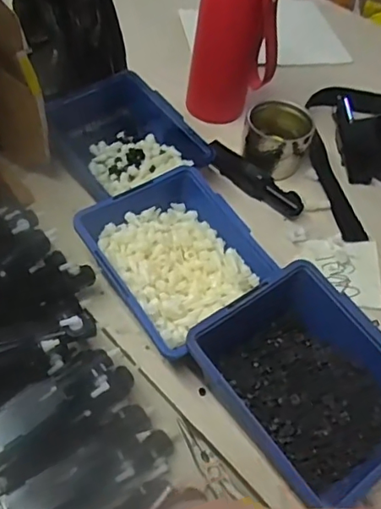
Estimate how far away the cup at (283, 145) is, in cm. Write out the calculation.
Edge pixels: (277, 100), (277, 180)
Actual size ≈ 8.3 cm
Size in the image = 180 - 100 = 80 px
Focal length ≈ 530 px
Distance = focal length × actual size / size in the image = 530 × 8.3 / 80 = 55.0 cm
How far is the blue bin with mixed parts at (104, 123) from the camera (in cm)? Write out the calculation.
Edge pixels: (53, 154), (179, 113)
Actual size ≈ 13.2 cm
Size in the image = √((179 - 53)² + (154 - 113)²) = 133 px
Distance = focal length × actual size / size in the image = 530 × 13.2 / 133 = 52.6 cm
